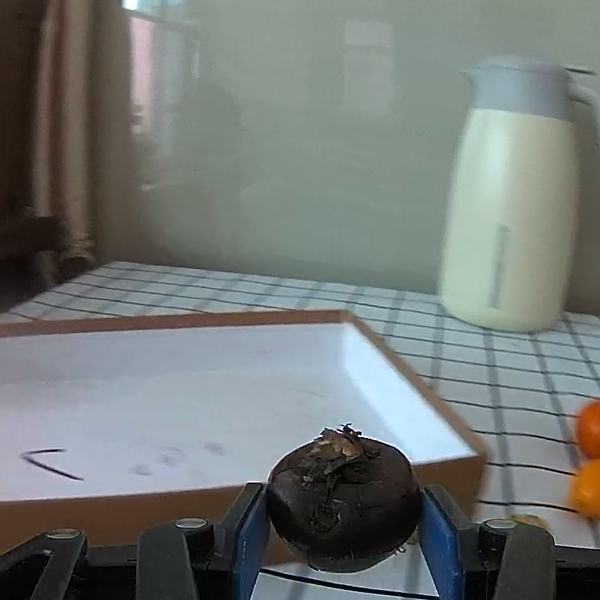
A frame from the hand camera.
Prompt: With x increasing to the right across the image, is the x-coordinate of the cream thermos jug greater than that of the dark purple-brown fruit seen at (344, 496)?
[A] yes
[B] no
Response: [A] yes

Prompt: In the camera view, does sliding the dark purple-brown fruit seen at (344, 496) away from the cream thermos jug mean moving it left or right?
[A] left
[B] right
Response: [A] left

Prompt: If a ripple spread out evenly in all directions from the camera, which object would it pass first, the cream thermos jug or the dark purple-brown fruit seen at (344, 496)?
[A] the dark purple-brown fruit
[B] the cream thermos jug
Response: [A] the dark purple-brown fruit

